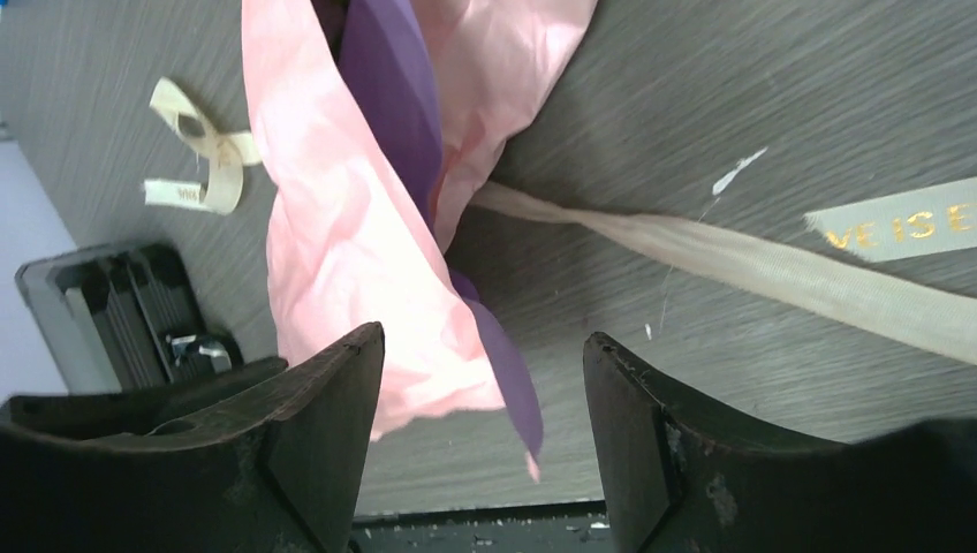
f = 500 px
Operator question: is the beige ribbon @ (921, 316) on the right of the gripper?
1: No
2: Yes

2

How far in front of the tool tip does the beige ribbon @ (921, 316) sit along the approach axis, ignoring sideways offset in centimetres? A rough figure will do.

3 cm

